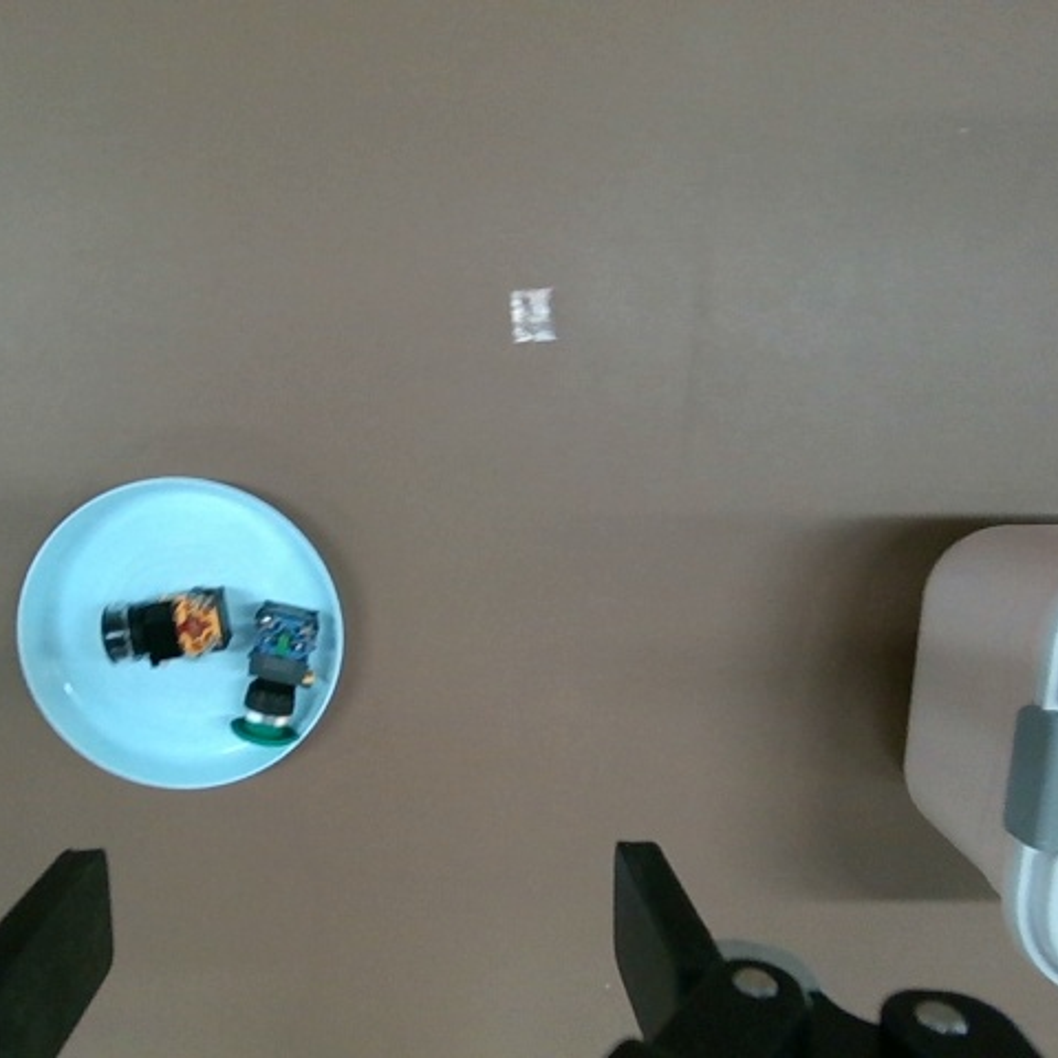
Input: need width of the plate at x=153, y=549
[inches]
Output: 7.4
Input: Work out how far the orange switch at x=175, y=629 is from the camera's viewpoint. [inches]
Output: 18.9
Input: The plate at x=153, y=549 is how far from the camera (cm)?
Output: 50.1
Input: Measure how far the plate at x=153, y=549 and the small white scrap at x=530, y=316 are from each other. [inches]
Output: 10.1
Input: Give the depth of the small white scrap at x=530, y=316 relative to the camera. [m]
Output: 0.488
